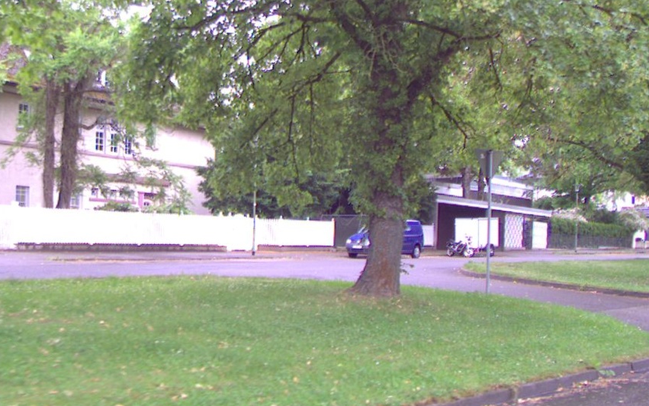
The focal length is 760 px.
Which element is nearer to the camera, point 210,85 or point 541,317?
point 541,317

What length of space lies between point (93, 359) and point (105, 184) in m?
30.9

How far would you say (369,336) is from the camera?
959cm

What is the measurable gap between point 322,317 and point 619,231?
73590mm

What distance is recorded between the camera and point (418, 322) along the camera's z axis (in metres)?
11.2

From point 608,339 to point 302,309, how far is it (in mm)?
4168

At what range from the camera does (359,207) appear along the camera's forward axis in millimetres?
13344

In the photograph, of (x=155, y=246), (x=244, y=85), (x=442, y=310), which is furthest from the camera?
(x=155, y=246)

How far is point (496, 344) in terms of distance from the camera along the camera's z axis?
9906 mm

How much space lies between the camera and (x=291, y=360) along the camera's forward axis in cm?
791

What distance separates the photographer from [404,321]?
435 inches

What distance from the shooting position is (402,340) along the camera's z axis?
9584 millimetres

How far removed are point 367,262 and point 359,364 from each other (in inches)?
219

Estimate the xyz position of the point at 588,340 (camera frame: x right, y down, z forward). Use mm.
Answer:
(3439, 1787, 10898)

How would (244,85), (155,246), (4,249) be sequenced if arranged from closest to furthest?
(244,85) < (4,249) < (155,246)

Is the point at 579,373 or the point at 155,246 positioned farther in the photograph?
the point at 155,246

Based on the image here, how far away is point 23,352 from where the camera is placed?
22.8 ft

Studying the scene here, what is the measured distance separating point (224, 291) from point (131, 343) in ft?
15.2

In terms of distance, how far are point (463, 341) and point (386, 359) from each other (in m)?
1.58

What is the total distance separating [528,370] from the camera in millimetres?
8729

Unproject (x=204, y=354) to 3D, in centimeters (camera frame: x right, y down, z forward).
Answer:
(-123, 150, 766)

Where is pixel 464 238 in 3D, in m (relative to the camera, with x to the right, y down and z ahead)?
(7.56, 1.94, 44.20)
